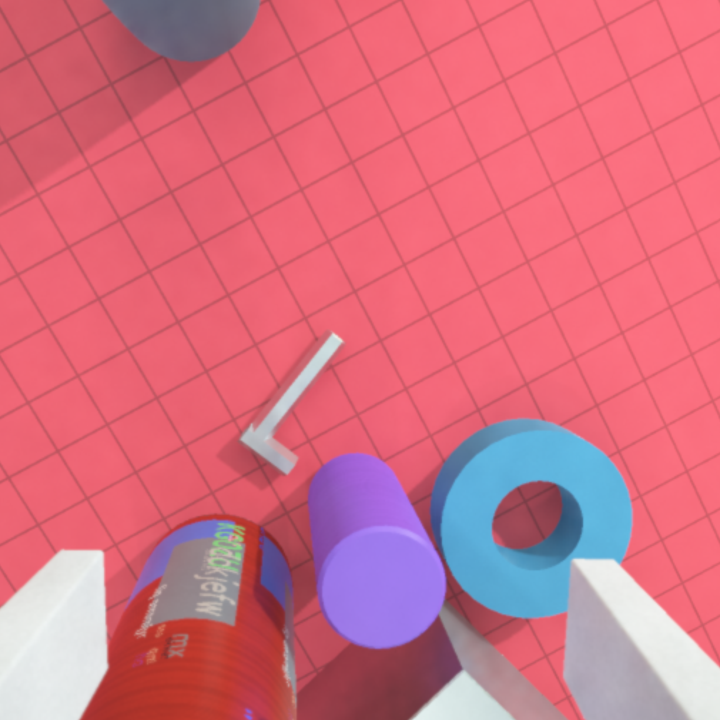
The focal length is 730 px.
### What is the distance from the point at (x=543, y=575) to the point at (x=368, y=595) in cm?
9.1

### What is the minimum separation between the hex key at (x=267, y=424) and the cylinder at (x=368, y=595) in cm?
0.9

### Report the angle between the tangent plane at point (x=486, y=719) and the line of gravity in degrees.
90

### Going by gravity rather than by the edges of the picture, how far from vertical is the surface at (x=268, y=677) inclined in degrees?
0

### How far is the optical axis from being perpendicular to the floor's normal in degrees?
80

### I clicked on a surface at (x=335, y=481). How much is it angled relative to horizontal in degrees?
90

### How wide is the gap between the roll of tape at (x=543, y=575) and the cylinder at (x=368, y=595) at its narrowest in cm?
1.1

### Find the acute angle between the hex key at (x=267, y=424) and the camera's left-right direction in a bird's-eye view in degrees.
51

